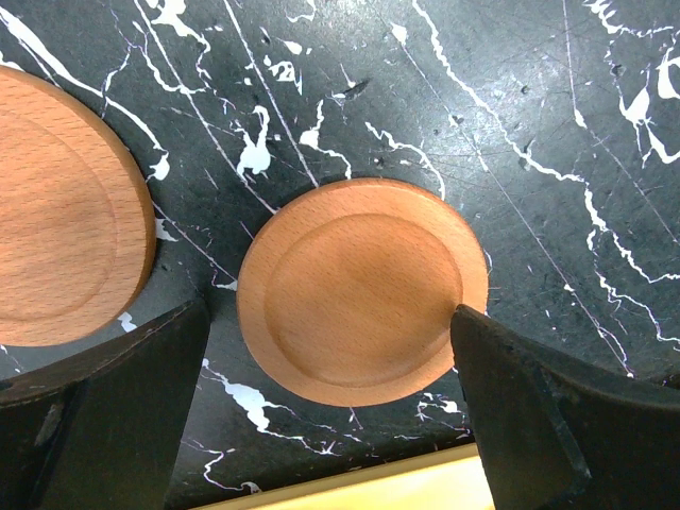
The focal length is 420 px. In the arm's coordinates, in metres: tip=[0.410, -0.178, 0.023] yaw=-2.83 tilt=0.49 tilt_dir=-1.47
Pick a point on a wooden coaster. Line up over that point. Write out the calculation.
Wooden coaster: at (355, 278)
Going straight down, the gripper lands at: (327, 310)
Error right in the image ≈ 0.009 m
Error up in the image ≈ 0.014 m
Image right, in the arm's axes = (cos(yaw), sin(yaw)) = (cos(-2.83), sin(-2.83)) = (-0.952, -0.307)
Image up, in the arm's axes = (-sin(yaw), cos(yaw)) = (0.307, -0.952)
Move = error right × image right + error up × image up = 0.009 × (-0.952, -0.307) + 0.014 × (0.307, -0.952) = (-0.004, -0.016) m
Target = tip + move = (0.410, -0.178) + (-0.004, -0.016) = (0.406, -0.194) m
Length of the move = √((-0.004)² + (-0.016)²) = 0.016 m
Lined up already (within 0.02 m)? 0.016 < 0.02, so yes
